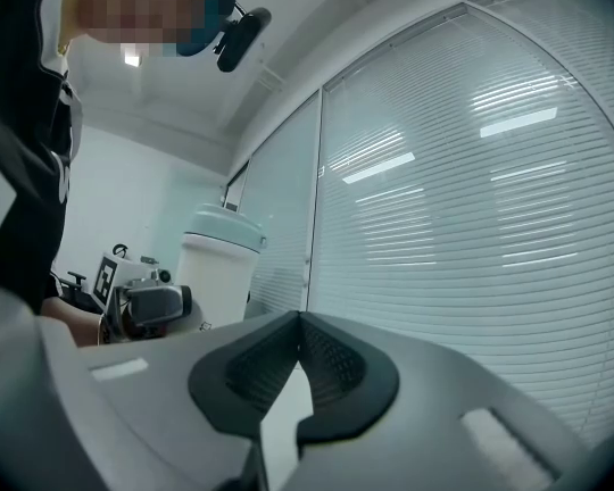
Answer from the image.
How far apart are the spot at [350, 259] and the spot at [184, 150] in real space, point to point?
277.7 centimetres
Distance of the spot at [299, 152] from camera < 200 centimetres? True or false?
true
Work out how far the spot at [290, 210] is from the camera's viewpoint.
89.5 centimetres
